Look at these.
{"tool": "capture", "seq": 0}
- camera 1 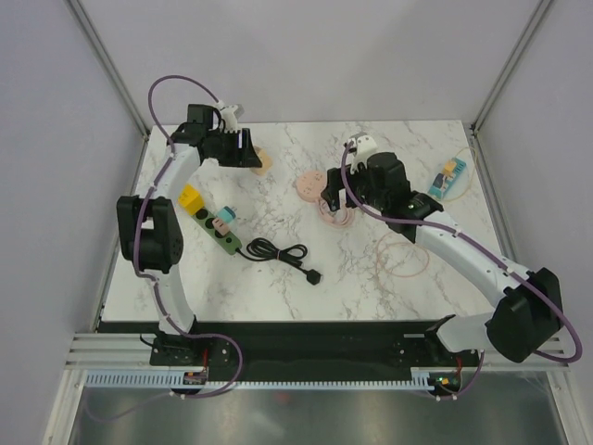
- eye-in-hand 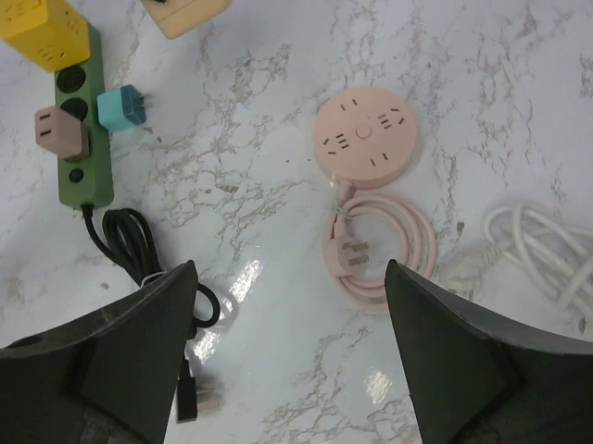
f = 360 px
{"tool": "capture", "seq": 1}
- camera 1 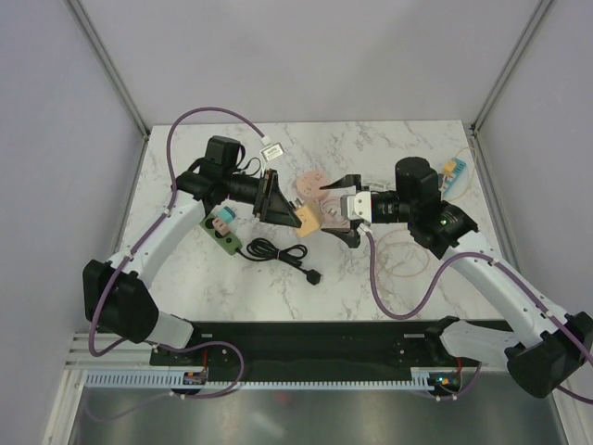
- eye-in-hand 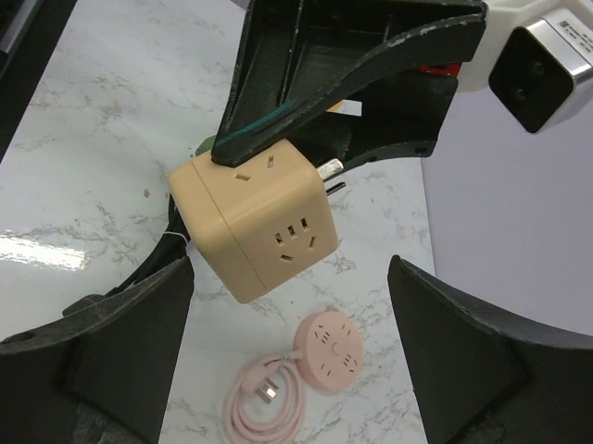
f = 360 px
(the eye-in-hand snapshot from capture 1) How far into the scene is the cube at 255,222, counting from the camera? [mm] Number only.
141

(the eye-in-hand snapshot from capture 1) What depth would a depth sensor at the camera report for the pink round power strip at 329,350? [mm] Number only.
478

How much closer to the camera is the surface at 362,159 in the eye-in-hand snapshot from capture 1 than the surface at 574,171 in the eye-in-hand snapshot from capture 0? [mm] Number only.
120

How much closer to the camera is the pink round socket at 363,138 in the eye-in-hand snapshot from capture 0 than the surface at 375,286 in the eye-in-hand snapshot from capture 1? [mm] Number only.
263

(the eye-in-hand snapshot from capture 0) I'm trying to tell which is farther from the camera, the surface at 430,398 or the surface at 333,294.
surface at 333,294

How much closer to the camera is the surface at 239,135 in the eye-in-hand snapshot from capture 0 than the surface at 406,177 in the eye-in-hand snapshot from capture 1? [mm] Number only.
380

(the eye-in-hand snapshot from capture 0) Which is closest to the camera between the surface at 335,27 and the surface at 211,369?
surface at 211,369

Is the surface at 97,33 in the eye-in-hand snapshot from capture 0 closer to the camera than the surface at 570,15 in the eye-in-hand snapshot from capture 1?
no

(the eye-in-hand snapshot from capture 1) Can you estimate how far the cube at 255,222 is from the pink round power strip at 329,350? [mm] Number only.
382

